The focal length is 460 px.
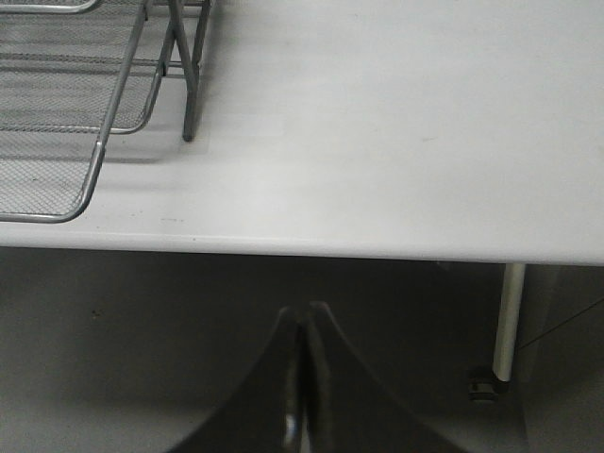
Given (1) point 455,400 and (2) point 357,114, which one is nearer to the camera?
(2) point 357,114

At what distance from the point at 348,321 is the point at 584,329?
1.794 ft

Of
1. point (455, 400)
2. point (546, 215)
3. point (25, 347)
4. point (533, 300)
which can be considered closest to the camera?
point (546, 215)

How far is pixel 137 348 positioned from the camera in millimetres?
1138

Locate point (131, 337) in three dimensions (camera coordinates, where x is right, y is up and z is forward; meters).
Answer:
(-0.411, -0.299, 1.149)

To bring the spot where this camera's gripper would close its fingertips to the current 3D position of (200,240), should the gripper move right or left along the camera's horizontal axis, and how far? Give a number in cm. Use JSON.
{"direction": "left", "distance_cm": 9.3}

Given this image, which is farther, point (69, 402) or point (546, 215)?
point (69, 402)

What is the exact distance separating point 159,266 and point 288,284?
32.2 cm

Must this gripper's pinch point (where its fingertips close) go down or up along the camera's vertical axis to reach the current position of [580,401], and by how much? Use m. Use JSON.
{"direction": "down", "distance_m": 0.258}

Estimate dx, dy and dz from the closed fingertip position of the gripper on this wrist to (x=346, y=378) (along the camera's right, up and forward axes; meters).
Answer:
(0.005, 0.004, -0.038)

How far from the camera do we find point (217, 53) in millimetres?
540

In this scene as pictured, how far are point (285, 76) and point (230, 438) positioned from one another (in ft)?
1.627

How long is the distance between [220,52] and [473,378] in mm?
910

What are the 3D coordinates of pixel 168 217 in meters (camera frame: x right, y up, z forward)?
(-0.122, -0.002, 0.436)

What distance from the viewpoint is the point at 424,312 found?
3.736 feet

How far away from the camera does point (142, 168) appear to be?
18.22 inches

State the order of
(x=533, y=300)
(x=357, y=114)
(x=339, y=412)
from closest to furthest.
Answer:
1. (x=339, y=412)
2. (x=357, y=114)
3. (x=533, y=300)

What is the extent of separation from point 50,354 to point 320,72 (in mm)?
1010

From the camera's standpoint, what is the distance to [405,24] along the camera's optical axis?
56.3 cm

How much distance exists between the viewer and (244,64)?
0.532 metres

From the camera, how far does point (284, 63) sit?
0.532 meters

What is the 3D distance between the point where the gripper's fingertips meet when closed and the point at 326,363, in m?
0.033

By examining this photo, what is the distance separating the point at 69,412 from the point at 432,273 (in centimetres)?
92.3

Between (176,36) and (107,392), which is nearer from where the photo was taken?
(176,36)

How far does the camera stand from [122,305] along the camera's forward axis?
3.886 ft

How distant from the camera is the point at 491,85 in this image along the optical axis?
513 millimetres

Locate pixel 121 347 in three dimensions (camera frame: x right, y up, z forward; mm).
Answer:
(-433, -322, 1140)
